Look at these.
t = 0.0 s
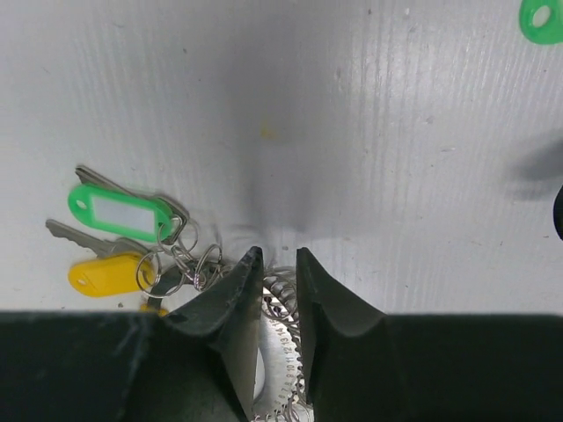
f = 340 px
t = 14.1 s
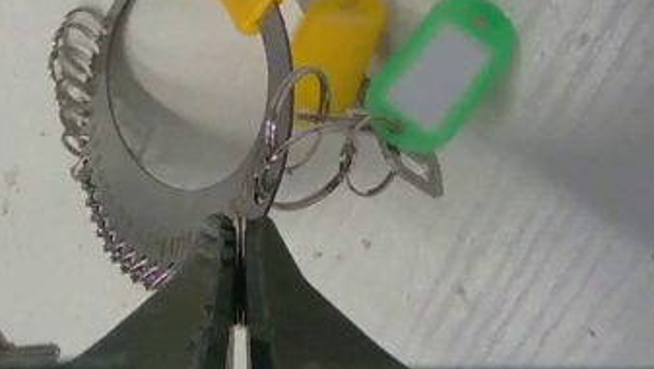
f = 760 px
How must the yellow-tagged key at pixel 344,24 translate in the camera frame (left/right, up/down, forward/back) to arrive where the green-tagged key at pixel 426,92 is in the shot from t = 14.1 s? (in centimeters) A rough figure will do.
Right: 2 centimeters, down: 2 centimeters, back: 1 centimeter
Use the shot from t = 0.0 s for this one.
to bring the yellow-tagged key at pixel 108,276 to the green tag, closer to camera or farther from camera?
Closer
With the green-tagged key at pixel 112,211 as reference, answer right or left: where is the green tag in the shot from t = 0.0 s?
Right
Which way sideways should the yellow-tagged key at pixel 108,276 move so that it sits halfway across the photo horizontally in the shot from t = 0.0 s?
Right
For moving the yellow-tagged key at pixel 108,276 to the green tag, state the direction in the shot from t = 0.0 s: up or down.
Up
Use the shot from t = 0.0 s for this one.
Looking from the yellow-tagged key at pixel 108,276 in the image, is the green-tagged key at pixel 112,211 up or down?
Up
